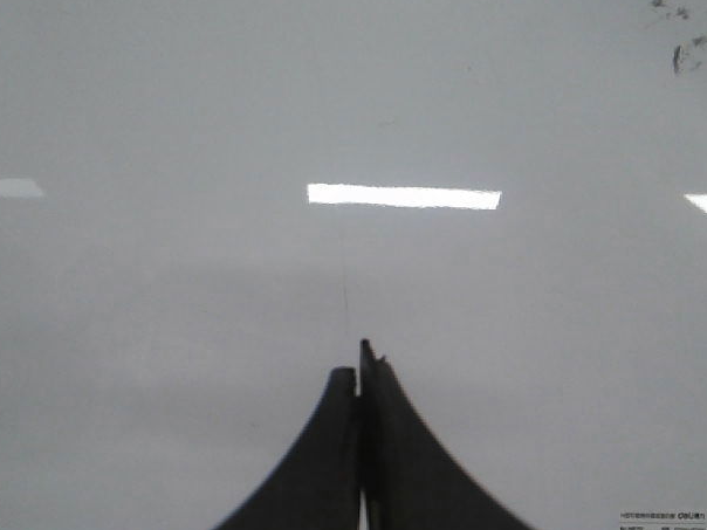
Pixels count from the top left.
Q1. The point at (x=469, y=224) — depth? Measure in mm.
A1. 305

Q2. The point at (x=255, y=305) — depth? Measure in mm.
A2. 306

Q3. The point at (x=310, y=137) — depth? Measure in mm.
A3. 306

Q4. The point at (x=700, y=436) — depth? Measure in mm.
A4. 309

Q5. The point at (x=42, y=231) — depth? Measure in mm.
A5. 311

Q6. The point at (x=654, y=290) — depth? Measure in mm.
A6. 302

